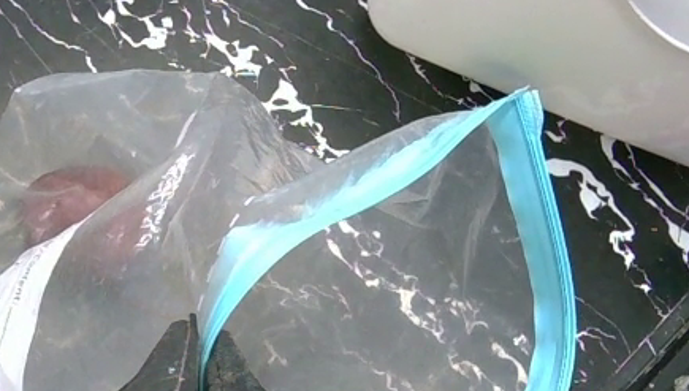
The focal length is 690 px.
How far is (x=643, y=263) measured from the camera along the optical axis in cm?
44.3

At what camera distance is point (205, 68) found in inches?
15.56

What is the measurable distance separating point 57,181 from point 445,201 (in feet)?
0.729

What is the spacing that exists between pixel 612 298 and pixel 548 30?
0.160 metres

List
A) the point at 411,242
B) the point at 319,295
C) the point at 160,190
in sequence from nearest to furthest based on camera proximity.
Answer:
the point at 160,190, the point at 319,295, the point at 411,242

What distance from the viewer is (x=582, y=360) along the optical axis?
406 mm

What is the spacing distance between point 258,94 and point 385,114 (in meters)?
0.077

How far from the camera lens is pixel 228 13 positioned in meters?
0.415

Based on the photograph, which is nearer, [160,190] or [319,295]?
[160,190]

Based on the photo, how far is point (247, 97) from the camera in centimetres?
39.6

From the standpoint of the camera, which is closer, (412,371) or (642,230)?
(412,371)

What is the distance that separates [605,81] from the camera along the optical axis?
0.403 m

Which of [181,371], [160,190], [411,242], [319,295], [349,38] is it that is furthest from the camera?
[349,38]

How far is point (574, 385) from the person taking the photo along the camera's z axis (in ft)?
1.307

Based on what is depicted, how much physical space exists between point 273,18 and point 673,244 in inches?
10.97

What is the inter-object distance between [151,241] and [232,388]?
249 mm

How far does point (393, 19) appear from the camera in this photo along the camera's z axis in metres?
0.409

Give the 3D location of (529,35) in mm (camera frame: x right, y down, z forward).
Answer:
(93, -82, 386)

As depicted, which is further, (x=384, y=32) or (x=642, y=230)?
(x=642, y=230)

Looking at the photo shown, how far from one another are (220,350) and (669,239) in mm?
400

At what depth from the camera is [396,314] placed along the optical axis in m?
0.382

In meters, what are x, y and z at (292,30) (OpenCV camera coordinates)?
(-0.033, -0.099, 0.425)

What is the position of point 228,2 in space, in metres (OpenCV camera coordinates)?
(-0.071, -0.116, 0.417)
